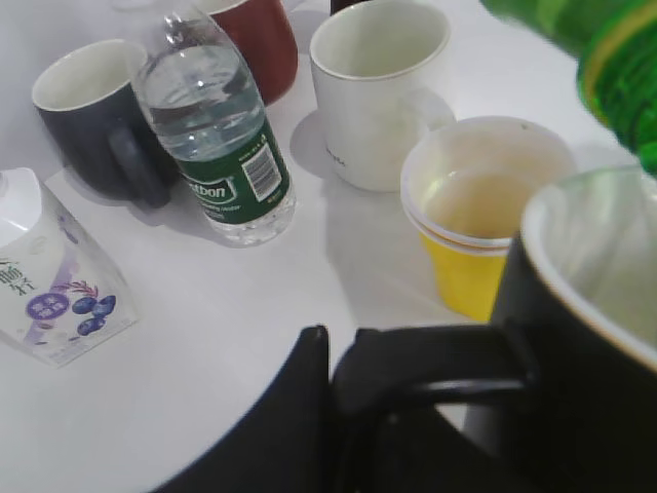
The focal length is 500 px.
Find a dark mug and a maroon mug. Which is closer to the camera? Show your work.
Dark mug: pixel (98, 114), depth: about 31.3 cm
Maroon mug: pixel (261, 42), depth: about 38.8 cm
Compare the depths: 31.3 < 38.8
Answer: dark mug
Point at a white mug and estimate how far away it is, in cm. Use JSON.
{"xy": [374, 88], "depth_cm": 27.3}
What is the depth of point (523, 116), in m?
0.352
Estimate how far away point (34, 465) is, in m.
0.263
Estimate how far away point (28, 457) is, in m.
0.267
